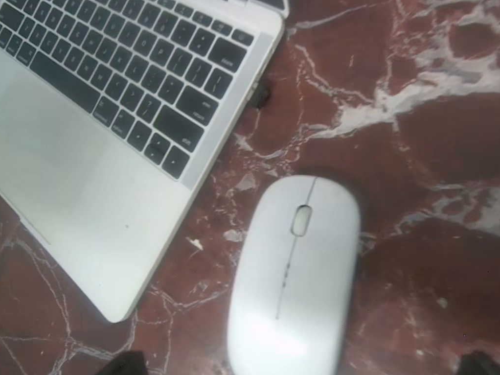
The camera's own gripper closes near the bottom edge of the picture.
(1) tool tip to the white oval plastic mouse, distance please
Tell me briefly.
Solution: Around 65 mm, I'd say.
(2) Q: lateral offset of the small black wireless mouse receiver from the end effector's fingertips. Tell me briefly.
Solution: I'd say 25 mm to the left.
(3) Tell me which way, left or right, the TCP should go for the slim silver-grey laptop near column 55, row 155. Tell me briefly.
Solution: Left, that's it.
